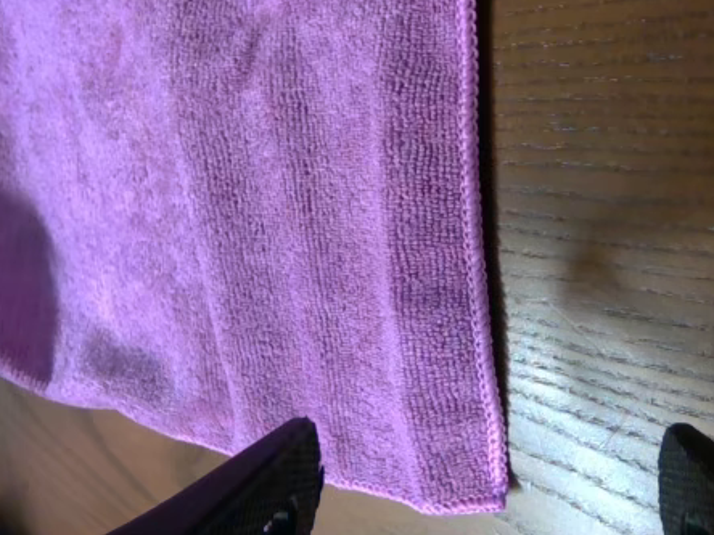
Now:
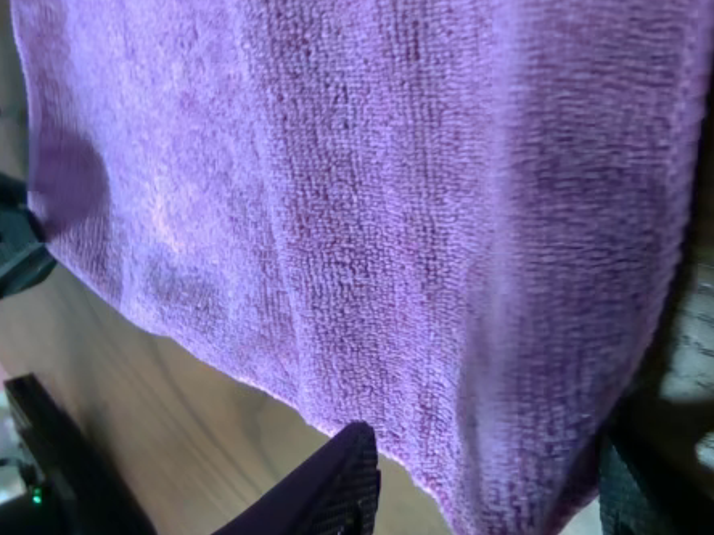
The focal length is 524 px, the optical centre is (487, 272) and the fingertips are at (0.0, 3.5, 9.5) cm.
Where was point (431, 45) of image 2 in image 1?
[319, 204]
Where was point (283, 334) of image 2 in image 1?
[220, 397]
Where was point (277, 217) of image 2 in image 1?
[214, 311]
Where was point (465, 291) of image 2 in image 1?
[359, 354]
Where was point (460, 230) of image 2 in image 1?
[348, 317]
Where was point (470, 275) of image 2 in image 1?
[362, 344]
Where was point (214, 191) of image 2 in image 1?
[159, 288]
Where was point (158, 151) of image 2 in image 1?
[106, 255]
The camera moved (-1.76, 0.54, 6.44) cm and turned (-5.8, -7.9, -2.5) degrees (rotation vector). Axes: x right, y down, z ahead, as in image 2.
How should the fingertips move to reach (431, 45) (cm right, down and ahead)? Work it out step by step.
Match in image 1: (319, 204)
Lens distortion: small
With the camera's turn undone = (319, 204) rotated by (5.8, 7.9, 2.5) degrees = (398, 147)
Disparity in y = 147 - 45 = 102 px
Pixels from centre = 147 - 272 = -125 px
Depth = (focal length * move down - pixels from centre * move ahead) / disparity = (524 * 0.54 - (-125) * 6.44) / 102 = (282.96 - (-805)) / 102 = 1087.96 / 102 = 10.7 cm
Right of the camera = (x - centre x) * depth / focal length = (431 - 487) * 10.7 / 524 = -1.1 cm
Down from the camera = (y - centre y) * depth / focal length = (45 - 272) * 10.7 / 524 = -4.6 cm
Offset = (right, down, depth) - fingertips = (-1.1, -4.6, 10.7) - (0.0, 3.5, 9.5) = (-1.1, -8.1, 1.2) cm
Between the fingers? no
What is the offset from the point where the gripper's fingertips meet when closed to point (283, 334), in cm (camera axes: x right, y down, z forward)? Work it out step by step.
Match in image 1: (220, 397)
Lens distortion: small, but the point shifts too little to triangulate reliably
Depth ≈ 15.8 cm
Right of the camera = (x - centre x) * depth / focal length = (283 - 487) * 15.8 / 524 = -6.2 cm
Down from the camera = (y - centre y) * depth / focal length = (334 - 272) * 15.8 / 524 = 1.9 cm
Offset = (right, down, depth) - fingertips = (-6.2, 1.9, 15.8) - (0.0, 3.5, 9.5) = (-6.2, -1.6, 6.3) cm
Between the fingers? no
